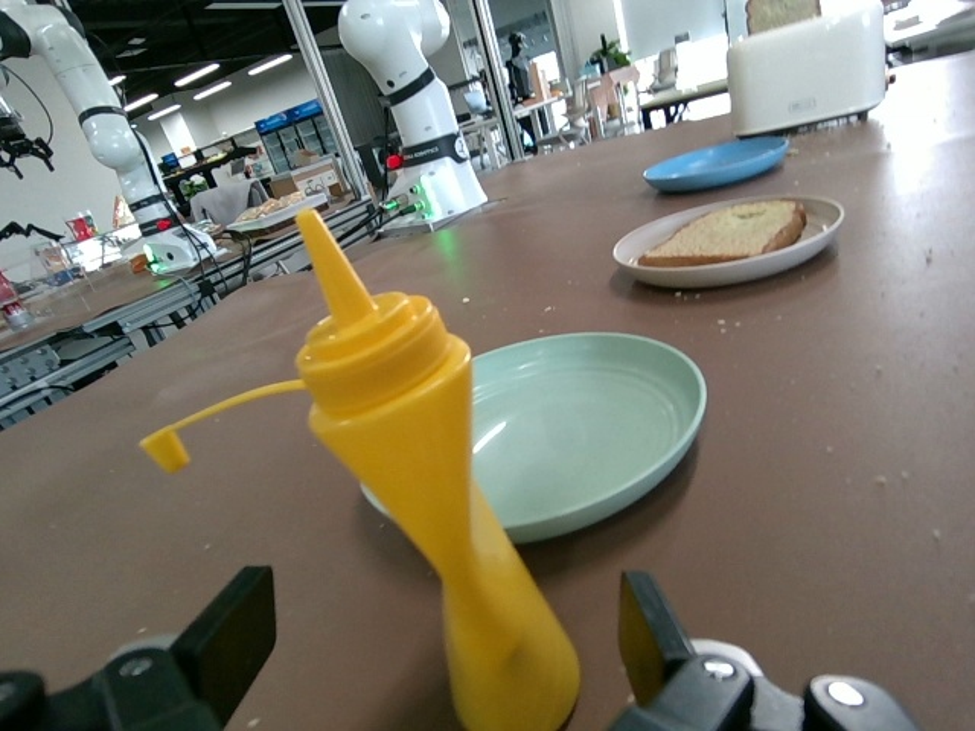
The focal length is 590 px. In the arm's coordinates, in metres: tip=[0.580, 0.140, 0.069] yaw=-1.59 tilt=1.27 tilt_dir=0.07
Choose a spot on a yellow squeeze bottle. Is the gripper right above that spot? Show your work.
Yellow squeeze bottle: pixel (384, 372)
Where the gripper would land: (452, 582)
Error right in the picture ~ 0.006 m (measured in the arm's xy plane; from this camera angle, the point appears left of the landing spot)
Error up in the picture ~ -0.002 m
Picture right, in the arm's axes = (cos(yaw), sin(yaw)) = (cos(-1.59), sin(-1.59)) = (-0.019, -1.000)
Picture up, in the arm's axes = (-sin(yaw), cos(yaw)) = (1.000, -0.019)
Move = error right * picture right + error up * picture up = 0.006 * (-0.019, -1.000) + (-0.002) * (1.000, -0.019) = (-0.002, -0.006) m
Target = tip + move = (0.580, 0.140) + (-0.002, -0.006) = (0.578, 0.134) m
Length of the move = sqrt((-0.002)**2 + (-0.006)**2) = 0.006 m
Lined up (within 0.02 m)? 0.006 < 0.02, so yes
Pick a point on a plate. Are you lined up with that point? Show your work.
Plate: pixel (587, 418)
Where the gripper would land: (452, 582)
Error right in the picture ~ 0.053 m
Error up in the picture ~ 0.182 m
Picture right, in the arm's axes = (cos(yaw), sin(yaw)) = (cos(-1.59), sin(-1.59)) = (-0.019, -1.000)
Picture up, in the arm's axes = (-sin(yaw), cos(yaw)) = (1.000, -0.019)
Move = error right * picture right + error up * picture up = 0.053 * (-0.019, -1.000) + 0.182 * (1.000, -0.019) = (0.181, -0.056) m
Target = tip + move = (0.580, 0.140) + (0.181, -0.056) = (0.761, 0.084) m
Length of the move = sqrt(0.181**2 + (-0.056)**2) = 0.189 m
Lined up (within 0.02 m)? 0.189 >= 0.02, so no
